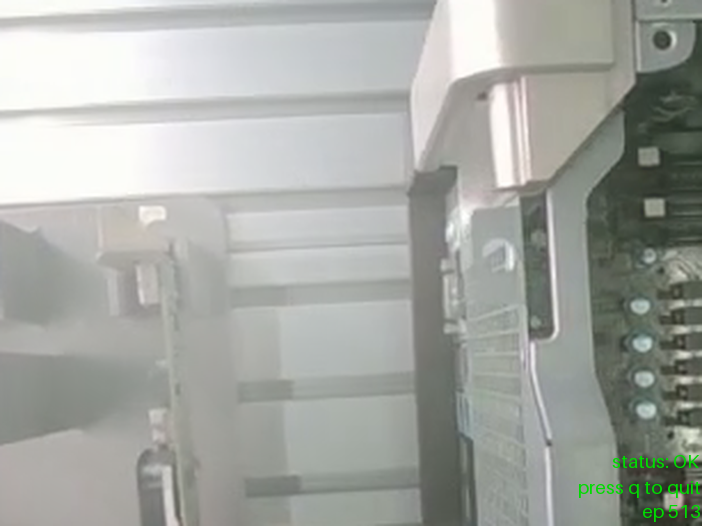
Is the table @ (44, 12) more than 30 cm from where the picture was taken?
Yes

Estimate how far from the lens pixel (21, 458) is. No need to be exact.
36 cm

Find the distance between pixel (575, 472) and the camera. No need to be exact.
21 cm

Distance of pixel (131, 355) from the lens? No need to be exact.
37 cm

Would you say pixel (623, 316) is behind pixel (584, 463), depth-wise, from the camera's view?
Yes

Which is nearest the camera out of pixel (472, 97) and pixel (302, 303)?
Pixel (472, 97)

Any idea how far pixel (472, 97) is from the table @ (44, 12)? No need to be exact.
23 cm

